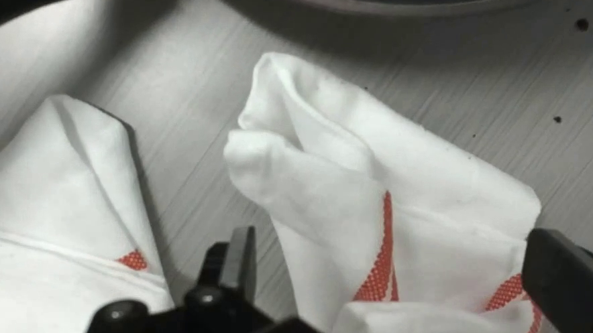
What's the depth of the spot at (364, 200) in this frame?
17.0 centimetres
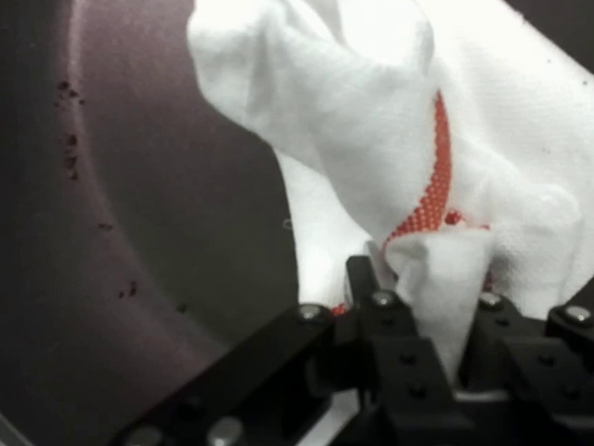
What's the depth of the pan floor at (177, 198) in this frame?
18.7 centimetres
